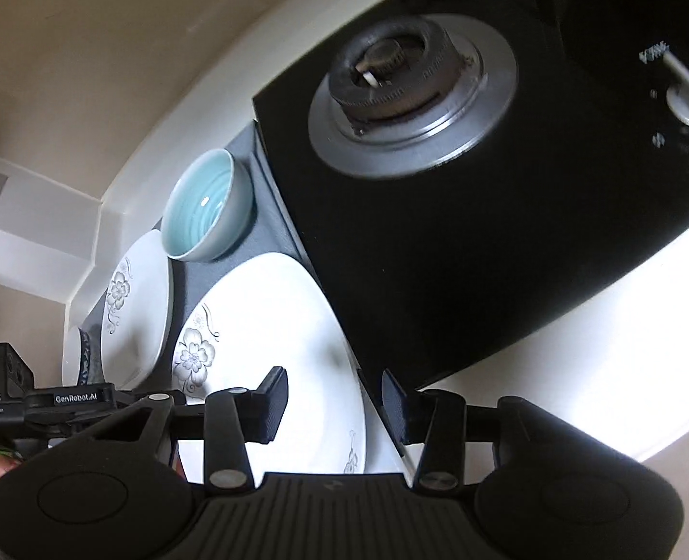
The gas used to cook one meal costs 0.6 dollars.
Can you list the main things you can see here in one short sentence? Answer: I can see a stove with a burner, a bowl, white floral plates, a grey mat and a black gripper.
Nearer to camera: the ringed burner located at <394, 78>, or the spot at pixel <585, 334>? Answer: Of the two, the ringed burner located at <394, 78> and the spot at pixel <585, 334>, the one nearest the camera is the spot at pixel <585, 334>.
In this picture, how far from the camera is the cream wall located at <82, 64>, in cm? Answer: The distance between the lens and the cream wall located at <82, 64> is 33.9 cm.
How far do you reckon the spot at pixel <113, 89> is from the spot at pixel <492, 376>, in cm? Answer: The 3D distance between the spot at pixel <113, 89> and the spot at pixel <492, 376> comes to 59.0 cm.
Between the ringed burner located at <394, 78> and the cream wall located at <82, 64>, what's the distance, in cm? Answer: The vector from the ringed burner located at <394, 78> to the cream wall located at <82, 64> has a length of 45.0 cm.
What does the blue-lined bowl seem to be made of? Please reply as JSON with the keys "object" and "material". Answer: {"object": "bowl", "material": "glazed ceramic"}
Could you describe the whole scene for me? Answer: This is a tilted view of a kitchen counter, with a black gas stove on one side and some dishes on a grey mat on the other. The dishes include white plates with grey flower patterns and a bowl with a pale blue inside. A black two-fingered gripper reaches in from the bottom of the view.
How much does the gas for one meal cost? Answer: The gas for one meal costs 0.6 dollars.
